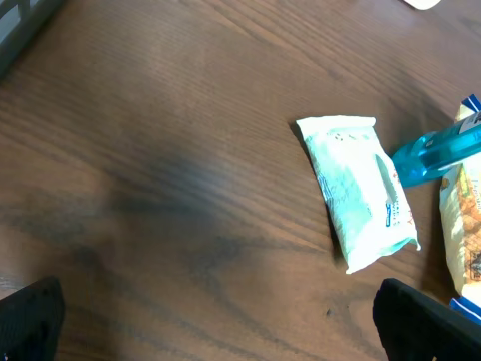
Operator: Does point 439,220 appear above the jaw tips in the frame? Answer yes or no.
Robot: Yes
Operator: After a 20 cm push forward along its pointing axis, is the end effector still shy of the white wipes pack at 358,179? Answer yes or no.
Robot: No
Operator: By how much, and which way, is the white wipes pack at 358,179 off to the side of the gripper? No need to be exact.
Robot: Right: 4 in
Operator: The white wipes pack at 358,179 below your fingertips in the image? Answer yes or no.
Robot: No
